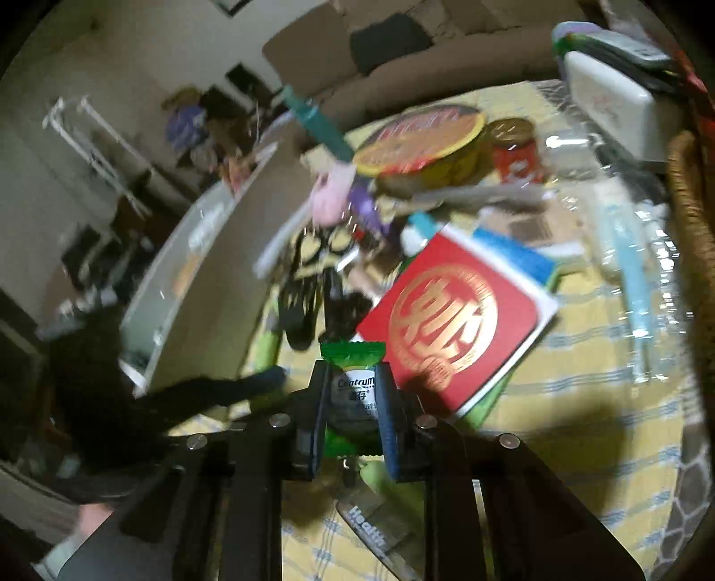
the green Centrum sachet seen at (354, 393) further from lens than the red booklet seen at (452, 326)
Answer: Nope
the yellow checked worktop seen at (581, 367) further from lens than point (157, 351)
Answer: Nope
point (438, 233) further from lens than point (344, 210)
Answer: Nope
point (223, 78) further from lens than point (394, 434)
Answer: Yep
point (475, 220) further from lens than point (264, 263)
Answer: Nope
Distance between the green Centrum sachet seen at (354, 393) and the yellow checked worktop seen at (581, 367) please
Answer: 0.139 m
